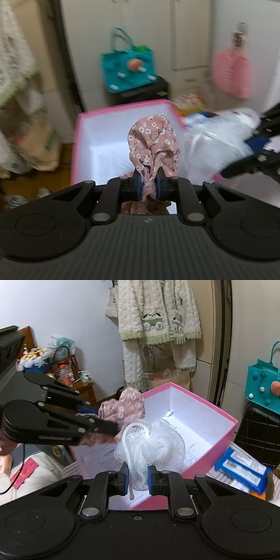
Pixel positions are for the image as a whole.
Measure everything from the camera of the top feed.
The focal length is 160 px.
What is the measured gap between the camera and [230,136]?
0.140 m

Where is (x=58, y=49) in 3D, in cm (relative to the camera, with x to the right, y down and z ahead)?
(-60.7, -65.4, 93.2)

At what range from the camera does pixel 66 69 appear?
106.3 cm

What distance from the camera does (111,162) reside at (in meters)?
0.365

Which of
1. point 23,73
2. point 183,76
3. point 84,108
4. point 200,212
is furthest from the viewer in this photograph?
point 183,76

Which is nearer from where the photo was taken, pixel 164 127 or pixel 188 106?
pixel 164 127

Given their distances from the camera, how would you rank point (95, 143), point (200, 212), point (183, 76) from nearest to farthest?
point (200, 212) < point (95, 143) < point (183, 76)

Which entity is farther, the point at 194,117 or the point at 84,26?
the point at 84,26

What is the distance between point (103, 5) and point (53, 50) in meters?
0.470

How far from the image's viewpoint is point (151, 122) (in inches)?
5.99

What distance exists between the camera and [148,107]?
0.347 metres

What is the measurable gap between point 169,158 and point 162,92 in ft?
2.796

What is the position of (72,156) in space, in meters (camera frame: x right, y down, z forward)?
(-0.569, 0.135, 1.253)

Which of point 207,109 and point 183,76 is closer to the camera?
point 183,76

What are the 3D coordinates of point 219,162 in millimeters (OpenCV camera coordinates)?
(76, 22, 139)

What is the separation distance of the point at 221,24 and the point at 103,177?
48.66 inches

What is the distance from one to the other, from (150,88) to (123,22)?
0.445 metres

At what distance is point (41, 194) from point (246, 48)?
5.511 feet

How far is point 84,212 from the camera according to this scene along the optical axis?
71mm

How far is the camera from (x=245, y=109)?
0.484 metres

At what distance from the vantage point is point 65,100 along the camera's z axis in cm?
111.5

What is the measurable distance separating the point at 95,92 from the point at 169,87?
48.1 centimetres

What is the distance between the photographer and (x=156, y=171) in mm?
132
